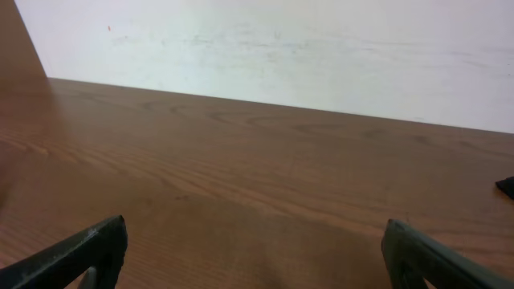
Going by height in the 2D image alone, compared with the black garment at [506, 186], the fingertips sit lower.
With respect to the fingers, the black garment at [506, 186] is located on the right.
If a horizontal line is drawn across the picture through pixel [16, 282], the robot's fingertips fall above it.
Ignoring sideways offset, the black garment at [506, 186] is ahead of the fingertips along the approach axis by 23 centimetres.
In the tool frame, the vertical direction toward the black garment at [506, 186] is down.
